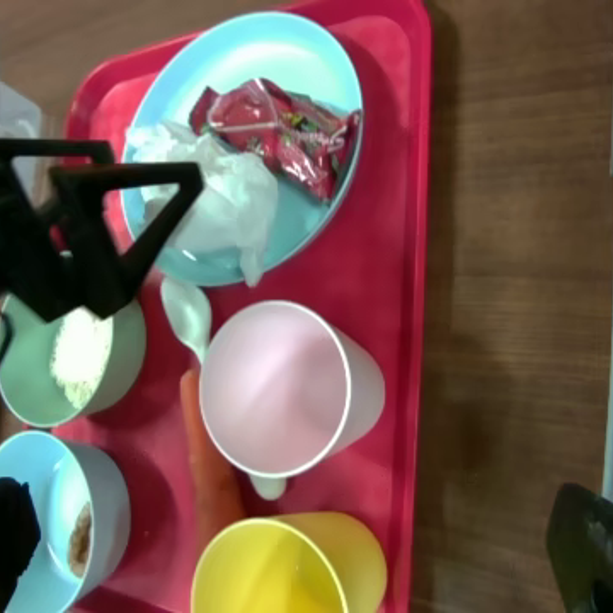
Left of the end effector or right of it, where's the plate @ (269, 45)?
Answer: Left.
In this camera frame, is the plate above or below where the gripper is pointing, i.e. should it move up or down?
Answer: Up.
sideways + vertical offset from gripper axis to the yellow cup @ (288, 562)
Measure in inches. Roughly is fine.
Answer: Right by 0 inches and down by 7 inches.
whats the distance to the pink cup @ (293, 389) from the gripper fingers
Measure in inches. Roughly is fine.
Answer: 8 inches.
Determine if the end effector, advanced 8 inches along its pointing direction, would still be short of the plate. Return a boolean.
Answer: True
